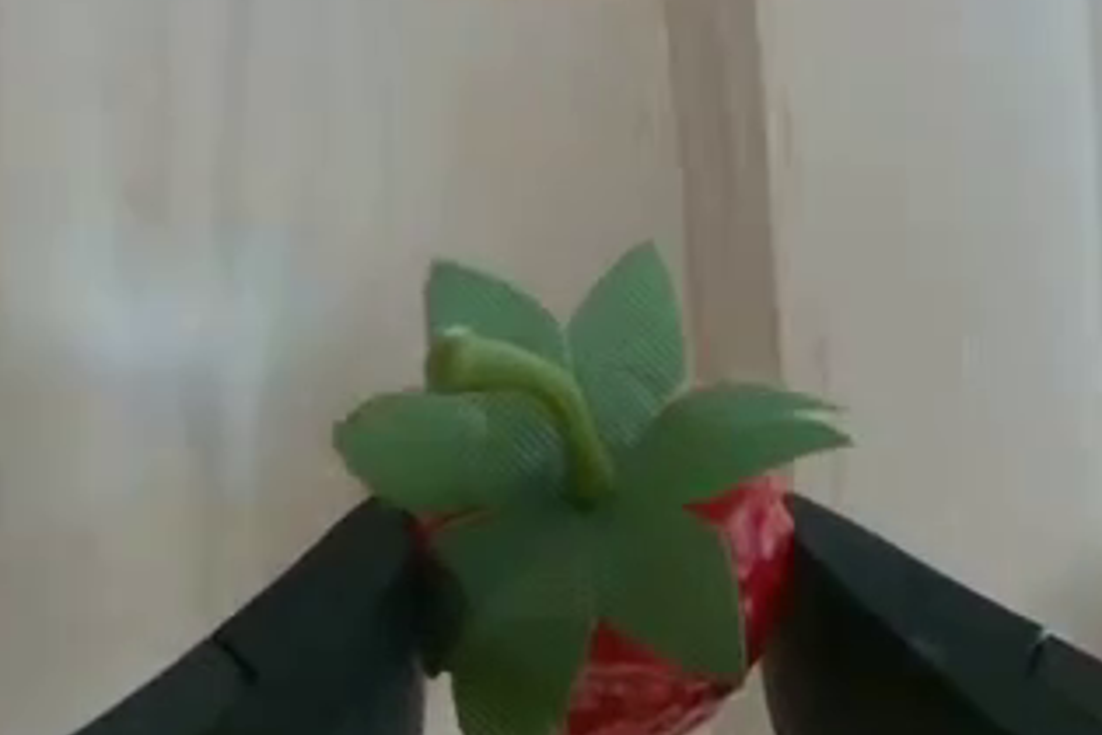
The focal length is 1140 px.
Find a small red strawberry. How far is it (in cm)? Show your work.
Location: (589, 488)
Edge pixels: (526, 294), (709, 711)
Span in pixels = √((709 - 526)² + (711 - 294)²) = 455 px
Real span ≈ 3.9 cm
Distance = focal length · real span / span in pixels = 1140 · 3.9 / 455 = 9.8 cm
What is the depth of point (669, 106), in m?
0.141
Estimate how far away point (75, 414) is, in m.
0.137
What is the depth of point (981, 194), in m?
0.145
